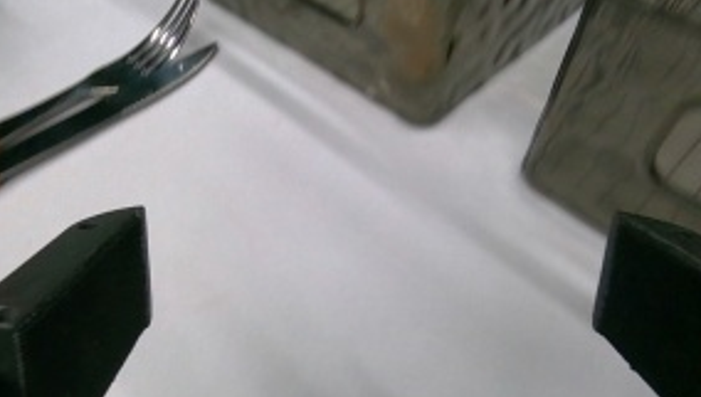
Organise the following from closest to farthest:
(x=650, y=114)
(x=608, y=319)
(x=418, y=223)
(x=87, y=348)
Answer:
(x=87, y=348) → (x=608, y=319) → (x=650, y=114) → (x=418, y=223)

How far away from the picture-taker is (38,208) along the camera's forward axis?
19.0 centimetres

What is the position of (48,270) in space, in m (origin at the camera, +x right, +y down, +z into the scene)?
(-0.040, 0.010, 0.069)

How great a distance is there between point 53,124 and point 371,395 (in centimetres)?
16.4

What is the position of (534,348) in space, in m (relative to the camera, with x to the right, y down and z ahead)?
(0.053, 0.044, 0.159)

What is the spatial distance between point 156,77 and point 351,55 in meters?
0.087

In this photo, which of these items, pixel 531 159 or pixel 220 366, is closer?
pixel 220 366

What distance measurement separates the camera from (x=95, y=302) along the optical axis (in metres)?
0.072

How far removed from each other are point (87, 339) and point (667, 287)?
8.4 cm

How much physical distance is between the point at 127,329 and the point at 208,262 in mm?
96

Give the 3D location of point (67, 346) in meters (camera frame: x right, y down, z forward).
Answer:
(-0.036, 0.019, 0.066)

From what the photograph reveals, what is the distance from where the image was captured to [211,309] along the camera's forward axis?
167mm

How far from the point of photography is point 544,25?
0.239 m

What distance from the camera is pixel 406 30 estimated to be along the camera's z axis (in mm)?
184

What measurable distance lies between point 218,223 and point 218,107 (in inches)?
2.34

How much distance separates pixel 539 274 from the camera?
0.174 metres

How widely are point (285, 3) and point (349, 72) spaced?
0.041 meters

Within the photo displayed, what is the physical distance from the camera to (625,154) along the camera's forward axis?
6.23 inches

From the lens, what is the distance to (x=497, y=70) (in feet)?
0.749

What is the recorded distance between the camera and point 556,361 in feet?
0.516

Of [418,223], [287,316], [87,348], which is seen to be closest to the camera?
[87,348]

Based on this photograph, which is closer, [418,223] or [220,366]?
[220,366]

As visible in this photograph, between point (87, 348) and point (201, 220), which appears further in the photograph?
point (201, 220)
